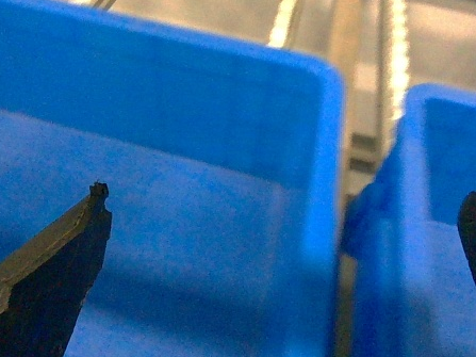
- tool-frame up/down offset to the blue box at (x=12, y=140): 0.166 metres down.
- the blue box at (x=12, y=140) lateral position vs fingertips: 0.250 metres to the left.
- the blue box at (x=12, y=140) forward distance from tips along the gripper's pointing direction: 0.280 metres.
